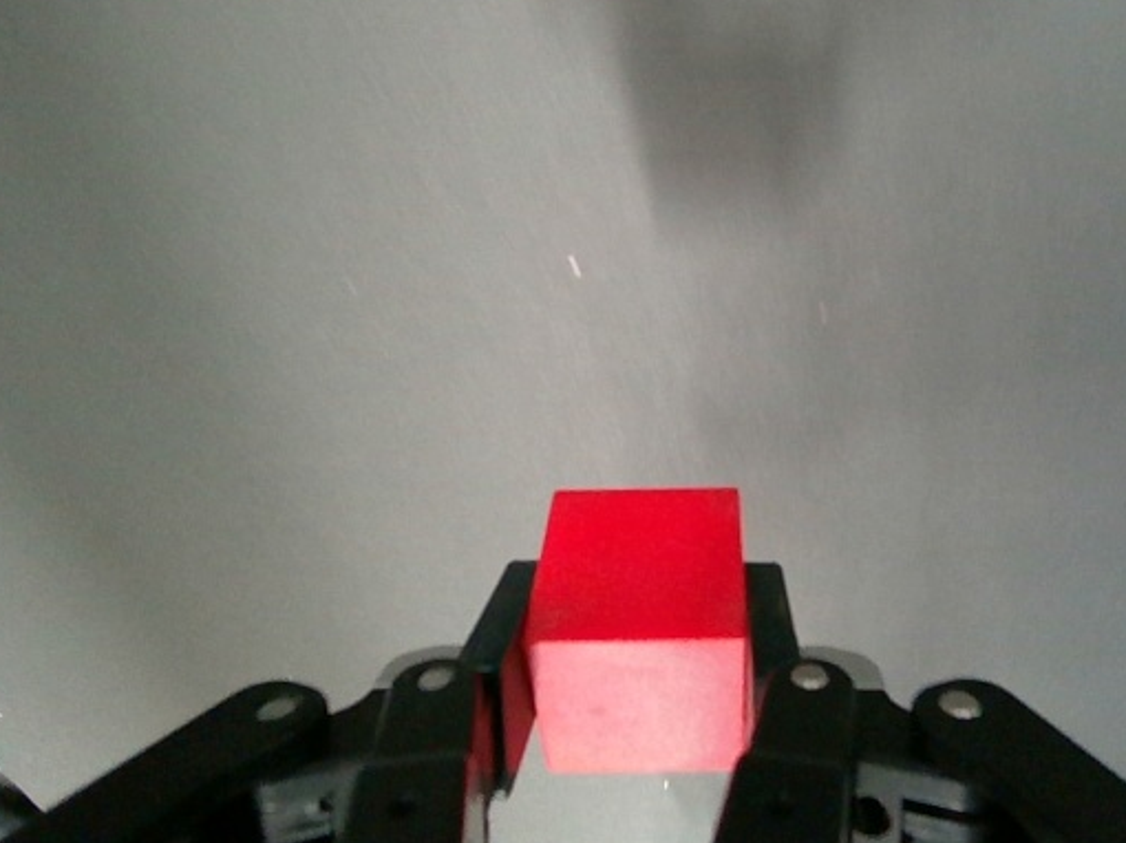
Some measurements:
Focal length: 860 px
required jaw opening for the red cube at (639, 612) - 0.034 m
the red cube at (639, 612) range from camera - 0.134 m
